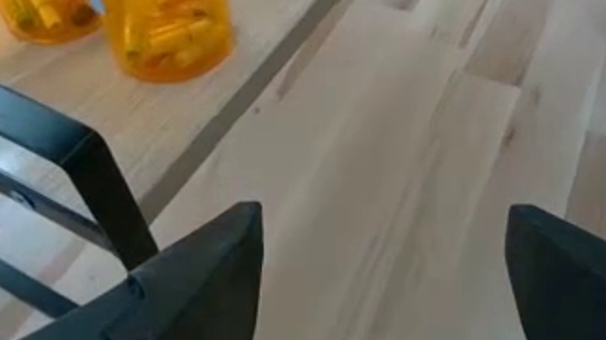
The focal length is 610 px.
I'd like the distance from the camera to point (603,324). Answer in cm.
7.6
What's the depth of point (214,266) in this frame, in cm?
7.9
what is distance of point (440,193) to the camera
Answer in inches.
13.1
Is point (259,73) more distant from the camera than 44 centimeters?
no
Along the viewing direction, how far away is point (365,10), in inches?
17.1
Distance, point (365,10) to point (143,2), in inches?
11.4
